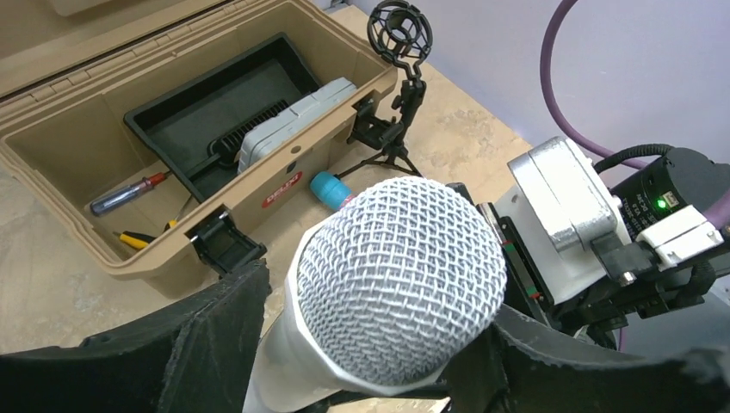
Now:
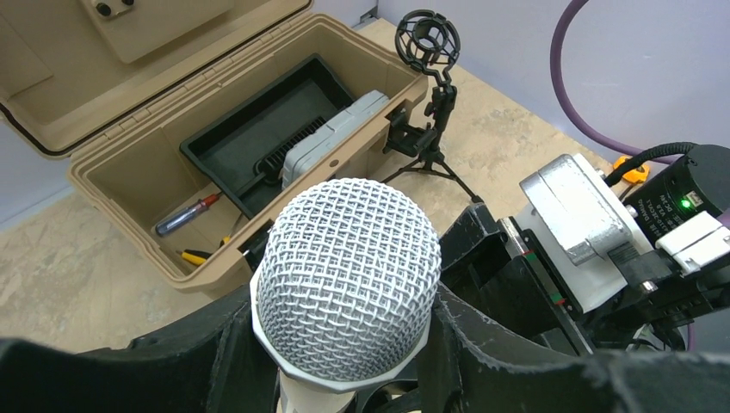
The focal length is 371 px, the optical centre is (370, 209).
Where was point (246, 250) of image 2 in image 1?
[194, 236]
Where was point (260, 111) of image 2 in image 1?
[218, 87]
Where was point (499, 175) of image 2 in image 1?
[460, 174]
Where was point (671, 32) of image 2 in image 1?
[627, 52]
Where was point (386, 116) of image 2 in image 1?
[353, 105]
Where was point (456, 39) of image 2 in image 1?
[429, 33]
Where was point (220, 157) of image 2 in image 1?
[171, 134]
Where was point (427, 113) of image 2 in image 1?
[394, 106]
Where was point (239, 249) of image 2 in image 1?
[187, 234]
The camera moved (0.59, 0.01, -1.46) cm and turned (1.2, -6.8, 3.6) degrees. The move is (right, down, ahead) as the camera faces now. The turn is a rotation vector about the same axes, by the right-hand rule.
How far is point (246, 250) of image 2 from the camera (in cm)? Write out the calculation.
In image 1: (194, 236)
Lens distortion: small
Without the rotation = (194, 236) rotated by (-1.2, 6.8, -3.6) degrees = (247, 252)
Disparity in y = 252 − 250 = 2 px, too small to triangulate
Depth ≈ 40.5 cm
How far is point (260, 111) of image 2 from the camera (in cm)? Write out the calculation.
In image 1: (218, 87)
Lens distortion: small
Without the rotation = (218, 87) rotated by (-1.2, 6.8, -3.6) degrees = (261, 108)
Disparity in y = 108 − 111 = -3 px, too small to triangulate
Depth ≈ 60.8 cm
